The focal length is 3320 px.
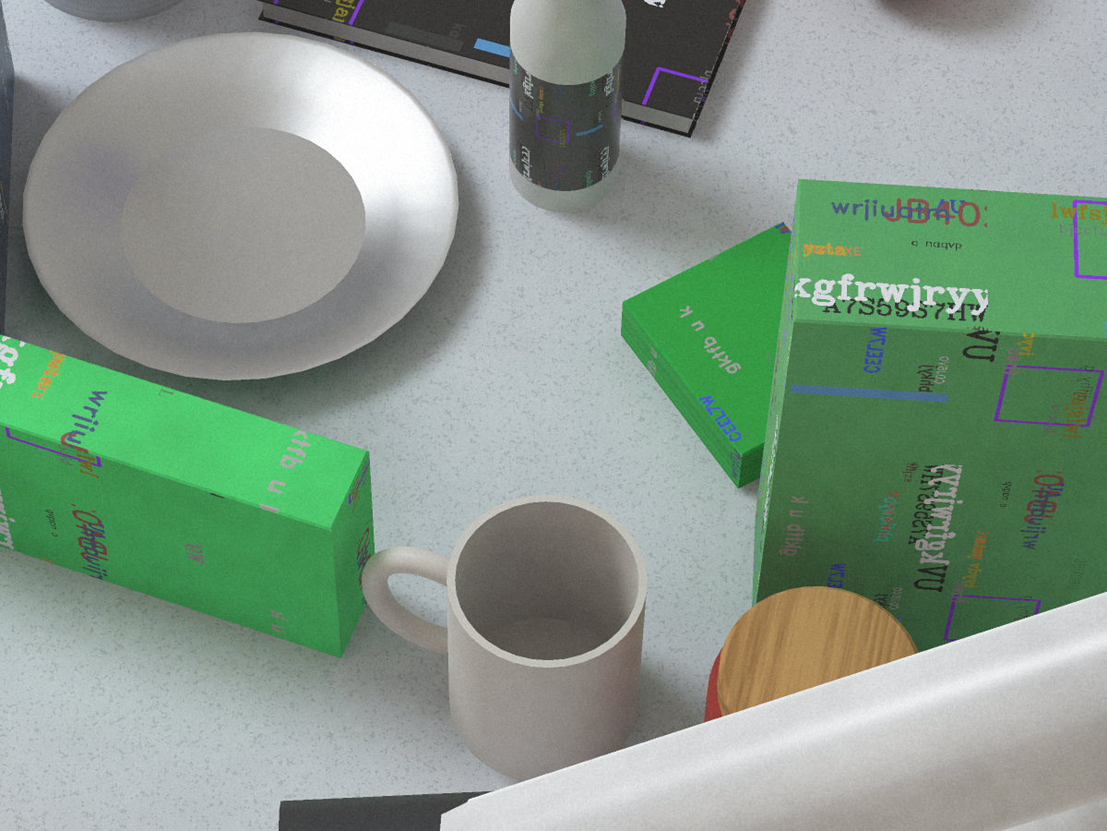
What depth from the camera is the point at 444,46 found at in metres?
1.440

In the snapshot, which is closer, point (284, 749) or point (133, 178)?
point (284, 749)

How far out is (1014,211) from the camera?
113.5 cm

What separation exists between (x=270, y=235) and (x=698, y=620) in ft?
0.831

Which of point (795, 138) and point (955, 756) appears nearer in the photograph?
point (955, 756)

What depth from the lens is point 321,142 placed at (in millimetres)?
1421

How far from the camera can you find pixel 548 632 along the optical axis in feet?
4.235

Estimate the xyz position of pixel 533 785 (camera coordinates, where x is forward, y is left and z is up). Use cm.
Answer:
(74.9, 0.4, -8.3)

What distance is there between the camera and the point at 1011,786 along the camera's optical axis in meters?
0.699

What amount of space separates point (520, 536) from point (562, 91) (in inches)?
8.00

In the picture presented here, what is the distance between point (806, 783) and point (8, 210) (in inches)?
30.08

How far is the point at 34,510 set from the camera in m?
1.277

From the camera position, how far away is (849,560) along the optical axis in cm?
123.4

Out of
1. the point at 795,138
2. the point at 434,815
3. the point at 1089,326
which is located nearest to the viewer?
the point at 434,815

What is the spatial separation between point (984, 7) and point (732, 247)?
19.5 cm

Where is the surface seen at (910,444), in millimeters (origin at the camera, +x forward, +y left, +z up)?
(1166, -125, -10)

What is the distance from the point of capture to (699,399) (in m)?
1.327

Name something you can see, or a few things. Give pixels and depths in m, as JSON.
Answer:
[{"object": "plate", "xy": [240, 206], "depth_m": 1.403}]
